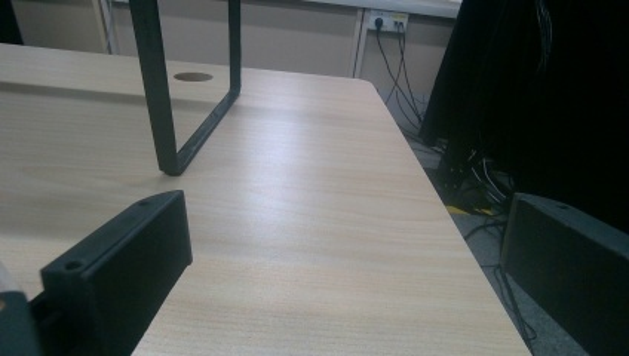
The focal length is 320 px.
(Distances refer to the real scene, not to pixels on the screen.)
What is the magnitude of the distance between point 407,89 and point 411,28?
0.27m

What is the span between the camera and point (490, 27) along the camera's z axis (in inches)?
44.47

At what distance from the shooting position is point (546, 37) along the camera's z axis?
0.98 metres

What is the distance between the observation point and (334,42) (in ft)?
4.92

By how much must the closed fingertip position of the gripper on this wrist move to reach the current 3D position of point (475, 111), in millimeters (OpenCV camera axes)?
(575, -246, 1052)

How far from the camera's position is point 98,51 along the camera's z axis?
155.3cm

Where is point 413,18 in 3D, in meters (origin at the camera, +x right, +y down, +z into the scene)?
(0.441, -0.709, 1.430)

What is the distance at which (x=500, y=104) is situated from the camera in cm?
116.0

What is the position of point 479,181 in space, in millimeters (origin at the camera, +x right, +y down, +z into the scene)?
(644, 14, 1251)

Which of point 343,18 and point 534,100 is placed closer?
point 534,100

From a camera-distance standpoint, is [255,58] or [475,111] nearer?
[475,111]

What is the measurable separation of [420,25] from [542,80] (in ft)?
2.03

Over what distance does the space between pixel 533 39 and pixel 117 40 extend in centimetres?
172.9

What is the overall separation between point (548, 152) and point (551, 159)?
0.03m

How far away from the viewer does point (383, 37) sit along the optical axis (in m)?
1.47

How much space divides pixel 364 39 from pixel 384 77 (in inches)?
8.13

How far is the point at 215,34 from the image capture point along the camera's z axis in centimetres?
142.1

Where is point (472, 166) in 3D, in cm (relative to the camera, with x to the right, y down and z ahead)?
(60.8, -4.3, 123.7)

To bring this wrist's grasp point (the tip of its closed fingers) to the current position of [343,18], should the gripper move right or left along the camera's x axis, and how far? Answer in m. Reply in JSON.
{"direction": "right", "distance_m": 0.124}

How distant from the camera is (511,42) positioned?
1.07 metres

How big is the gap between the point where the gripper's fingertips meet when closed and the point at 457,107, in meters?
1.33

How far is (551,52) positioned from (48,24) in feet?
6.76

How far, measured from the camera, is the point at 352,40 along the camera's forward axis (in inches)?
58.78
